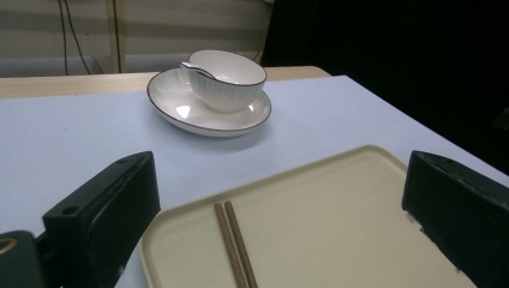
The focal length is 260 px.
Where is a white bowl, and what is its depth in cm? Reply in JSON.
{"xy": [227, 93], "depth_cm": 34.3}
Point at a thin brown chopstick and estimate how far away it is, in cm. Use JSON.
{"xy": [220, 213], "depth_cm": 25.9}
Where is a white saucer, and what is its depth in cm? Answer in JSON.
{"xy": [179, 106], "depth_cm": 38.2}
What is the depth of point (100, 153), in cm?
29.1
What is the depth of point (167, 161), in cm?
30.6
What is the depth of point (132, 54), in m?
1.445
